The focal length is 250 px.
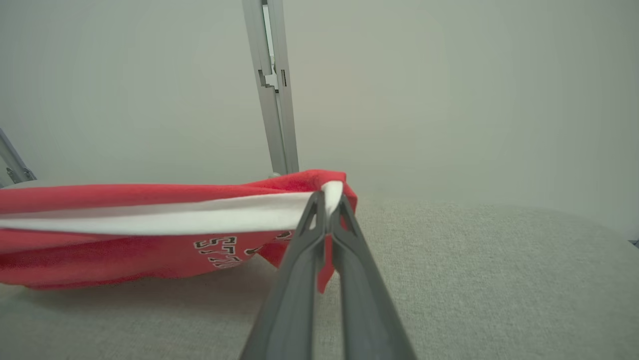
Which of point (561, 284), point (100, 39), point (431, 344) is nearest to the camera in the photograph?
point (431, 344)

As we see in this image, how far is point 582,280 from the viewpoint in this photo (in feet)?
0.703

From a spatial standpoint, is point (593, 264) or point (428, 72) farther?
point (428, 72)

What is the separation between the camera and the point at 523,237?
0.265 metres

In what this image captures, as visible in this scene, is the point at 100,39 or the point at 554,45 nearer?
the point at 554,45

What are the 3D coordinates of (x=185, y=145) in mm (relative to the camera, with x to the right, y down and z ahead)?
(-366, -90, 673)

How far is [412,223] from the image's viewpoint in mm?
289

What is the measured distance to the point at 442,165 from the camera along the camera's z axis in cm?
58.8

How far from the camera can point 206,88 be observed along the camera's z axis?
0.585 meters

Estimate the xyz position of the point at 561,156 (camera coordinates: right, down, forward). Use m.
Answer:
(0.541, -0.049, 0.532)

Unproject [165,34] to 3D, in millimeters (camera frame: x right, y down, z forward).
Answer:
(-343, -322, 536)

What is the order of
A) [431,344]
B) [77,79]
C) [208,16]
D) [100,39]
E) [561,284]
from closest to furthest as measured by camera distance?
[431,344], [561,284], [208,16], [100,39], [77,79]

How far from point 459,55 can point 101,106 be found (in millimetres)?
888

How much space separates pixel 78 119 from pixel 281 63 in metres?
0.641

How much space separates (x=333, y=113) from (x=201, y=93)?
1.061 ft

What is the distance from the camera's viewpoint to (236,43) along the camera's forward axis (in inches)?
20.66

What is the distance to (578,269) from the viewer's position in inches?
8.86

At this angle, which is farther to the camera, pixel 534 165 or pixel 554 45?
pixel 534 165

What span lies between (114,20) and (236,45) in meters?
0.298

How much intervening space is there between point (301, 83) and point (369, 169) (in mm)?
263

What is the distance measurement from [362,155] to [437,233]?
357mm

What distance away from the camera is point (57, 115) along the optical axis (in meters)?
0.693

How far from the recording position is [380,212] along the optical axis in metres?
0.310
